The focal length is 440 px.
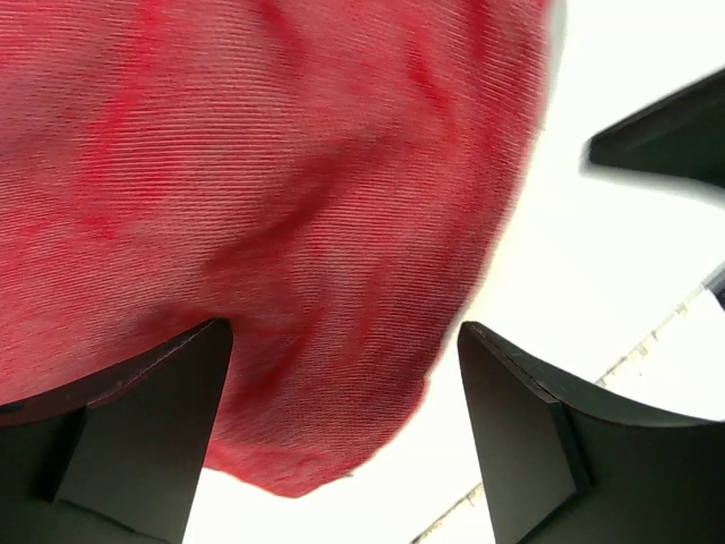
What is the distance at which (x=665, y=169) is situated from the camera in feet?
0.414

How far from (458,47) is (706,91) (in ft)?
0.236

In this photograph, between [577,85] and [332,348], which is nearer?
[332,348]

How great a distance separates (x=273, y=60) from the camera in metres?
0.129

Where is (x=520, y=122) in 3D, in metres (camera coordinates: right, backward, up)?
(0.056, -0.152, 0.054)

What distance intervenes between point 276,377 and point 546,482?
0.102 meters

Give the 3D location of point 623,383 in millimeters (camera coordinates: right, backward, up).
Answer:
(213, -352, -84)

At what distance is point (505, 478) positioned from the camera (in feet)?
0.330

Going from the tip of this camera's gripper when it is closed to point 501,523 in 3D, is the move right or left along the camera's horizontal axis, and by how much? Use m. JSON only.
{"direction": "right", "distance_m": 0.040}

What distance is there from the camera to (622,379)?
35.1 centimetres

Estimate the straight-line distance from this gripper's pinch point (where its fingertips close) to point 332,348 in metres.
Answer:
0.011

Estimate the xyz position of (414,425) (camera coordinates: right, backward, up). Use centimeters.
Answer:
(4.2, -33.1, -10.9)

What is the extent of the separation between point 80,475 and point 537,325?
1.056 feet

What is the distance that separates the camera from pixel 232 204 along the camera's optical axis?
0.132m

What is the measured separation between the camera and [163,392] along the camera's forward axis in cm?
10.1

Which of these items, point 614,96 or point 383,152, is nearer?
point 383,152

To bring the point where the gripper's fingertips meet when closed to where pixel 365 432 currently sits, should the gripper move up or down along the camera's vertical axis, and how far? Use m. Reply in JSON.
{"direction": "down", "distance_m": 0.040}

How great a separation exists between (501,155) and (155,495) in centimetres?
14.3

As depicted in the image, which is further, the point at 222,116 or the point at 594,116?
the point at 594,116

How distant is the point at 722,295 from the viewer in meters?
0.354

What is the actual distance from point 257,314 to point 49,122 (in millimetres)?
81

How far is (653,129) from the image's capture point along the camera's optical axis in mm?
117

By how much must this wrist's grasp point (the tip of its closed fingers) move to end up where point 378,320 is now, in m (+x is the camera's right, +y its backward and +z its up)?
(0.013, -0.007, 0.003)

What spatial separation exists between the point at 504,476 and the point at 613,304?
0.968 ft

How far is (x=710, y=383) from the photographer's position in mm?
363
